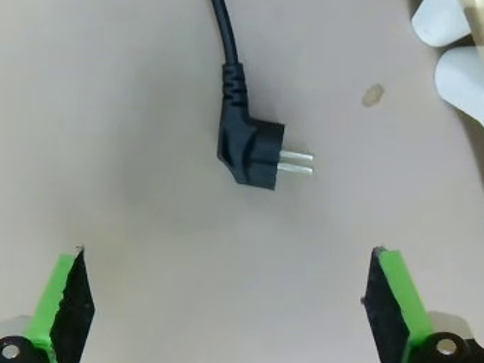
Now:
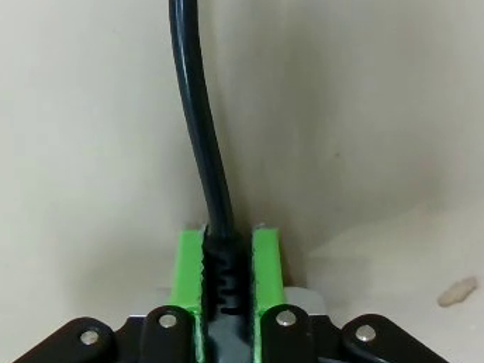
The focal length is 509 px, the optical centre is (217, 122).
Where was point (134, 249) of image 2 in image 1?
[176, 103]
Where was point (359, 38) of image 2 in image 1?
out of view
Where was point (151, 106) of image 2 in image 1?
[173, 14]
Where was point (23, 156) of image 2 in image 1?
[101, 61]
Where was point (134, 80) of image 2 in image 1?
[162, 3]
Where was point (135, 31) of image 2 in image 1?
out of view
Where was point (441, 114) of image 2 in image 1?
out of view
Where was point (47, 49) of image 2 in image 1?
out of view
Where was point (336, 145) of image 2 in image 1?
[275, 17]
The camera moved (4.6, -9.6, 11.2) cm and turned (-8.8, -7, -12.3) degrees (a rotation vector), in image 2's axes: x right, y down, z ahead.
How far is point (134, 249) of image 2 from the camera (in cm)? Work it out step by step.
In image 1: (176, 103)
Lens distortion: small
Corrected for the turn = (176, 103) rotated by (8.8, 7, 12.3) degrees = (251, 22)
Shift in y = 22 - 249 = -227 px
Pixels from centre = 22 - 122 = -100 px
Depth = (focal length * move down - pixels from centre * move ahead) / shift = (509 * (-9.6) - (-100) * 11.2) / (-227) = (-4886.4 - (-1120)) / (-227) = -3766.4 / (-227) = 16.6 cm
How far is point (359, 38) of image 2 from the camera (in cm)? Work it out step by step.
In image 1: out of view, so can't triangulate
Depth ≈ 14.3 cm
